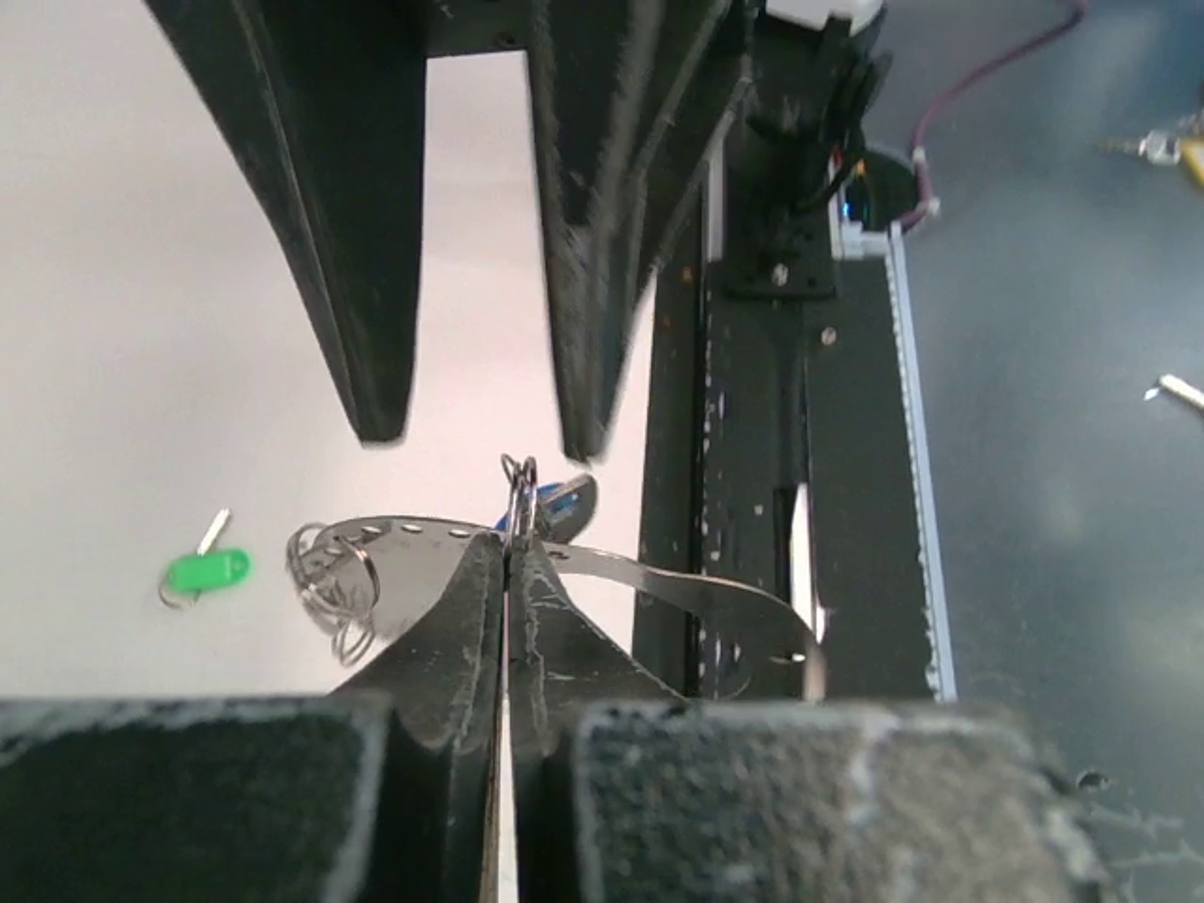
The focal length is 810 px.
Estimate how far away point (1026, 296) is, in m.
0.517
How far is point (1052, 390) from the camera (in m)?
0.483
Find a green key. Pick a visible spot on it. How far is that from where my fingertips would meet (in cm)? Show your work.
Where the fingertips would meet: pixel (507, 551), depth ~ 14.9 cm
Green key: pixel (204, 572), depth ~ 46.7 cm
Ahead = object depth - fingertip depth = 46.7 - 14.9 = 31.8 cm
Right of the fingertips ~ -17.9 cm
Down from the fingertips ~ 5.1 cm
Straight-line distance = sqrt(ahead**2 + right**2 + down**2) = sqrt(31.8**2 + (-17.9)**2 + 5.1**2) = 36.8 cm
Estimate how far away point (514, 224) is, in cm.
58.6
